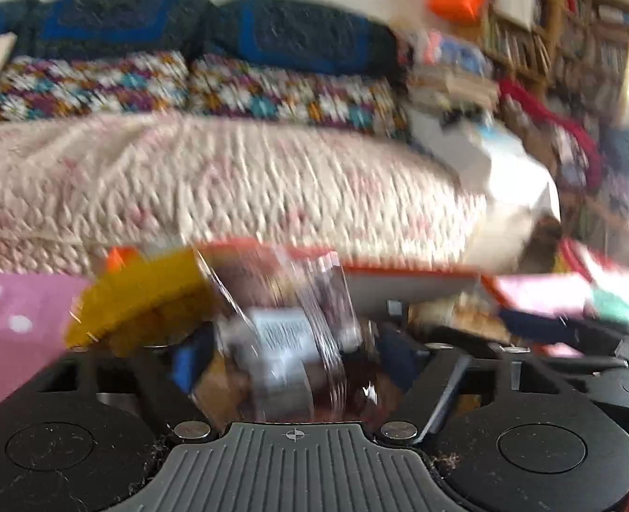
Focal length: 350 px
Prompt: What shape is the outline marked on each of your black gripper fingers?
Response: Each one is a rounded oval.

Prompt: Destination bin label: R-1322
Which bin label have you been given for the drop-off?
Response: Bin R-1322.

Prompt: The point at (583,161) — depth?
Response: 1211 mm

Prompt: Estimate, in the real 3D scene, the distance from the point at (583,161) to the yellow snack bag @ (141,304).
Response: 1740 mm

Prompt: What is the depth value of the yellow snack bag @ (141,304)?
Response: 133 mm

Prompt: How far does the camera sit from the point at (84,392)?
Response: 65 mm

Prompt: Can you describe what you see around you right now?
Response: I'm looking over my gripper at a container filled with packaged items, including a yellow package and a clear plastic one with a white label. Behind it is a bed with a pale patterned cover and floral and dark blue pillows. Bookshelves and piles of belongings fill the background on the right, and the view is a bit blurry.

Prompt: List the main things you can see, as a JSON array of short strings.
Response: ["black and grey gripper", "container of packaged items", "yellow package", "clear plastic package with a white label", "bed with patterned cover", "floral pillows", "dark blue pillows", "bookshelves", "stack of items on a white-covered surface"]

